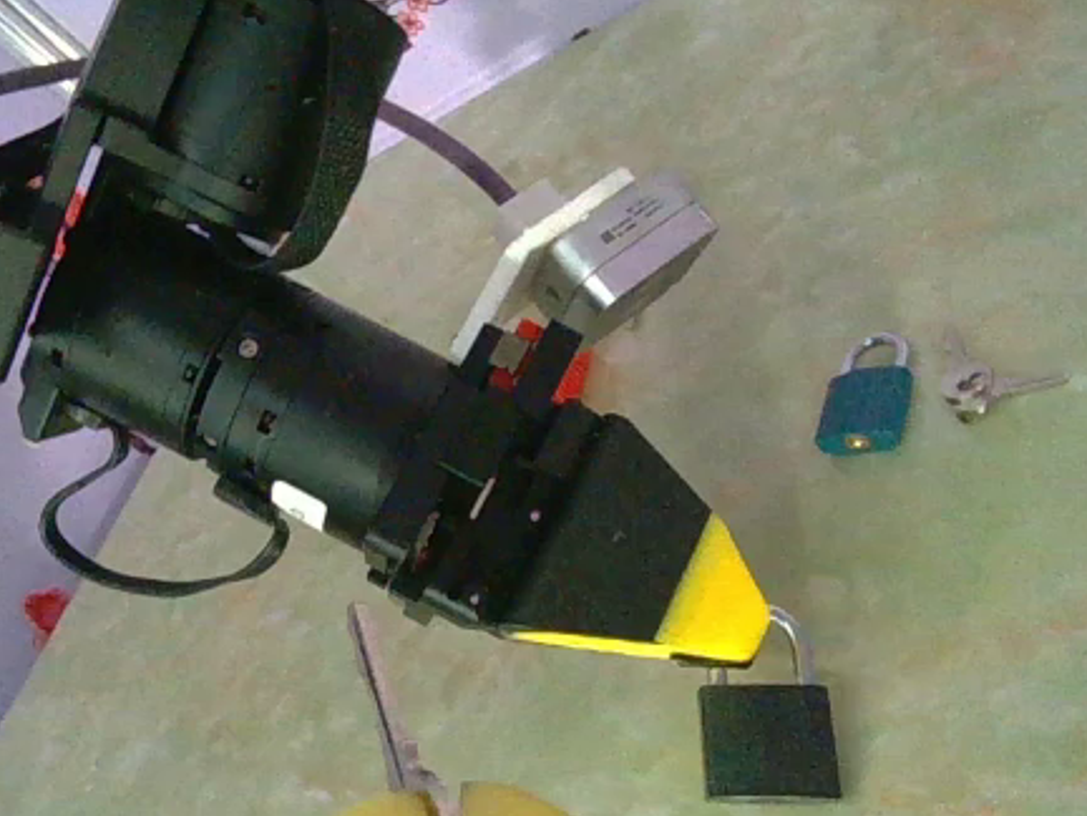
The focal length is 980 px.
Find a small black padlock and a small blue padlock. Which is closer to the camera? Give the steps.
Small black padlock: pixel (773, 741), depth: about 24.7 cm
Small blue padlock: pixel (866, 404), depth: about 29.3 cm
Compare the depths: 24.7 < 29.3
Closer: small black padlock
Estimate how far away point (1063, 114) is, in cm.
31.6
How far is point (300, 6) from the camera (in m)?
0.221
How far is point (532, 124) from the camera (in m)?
0.624
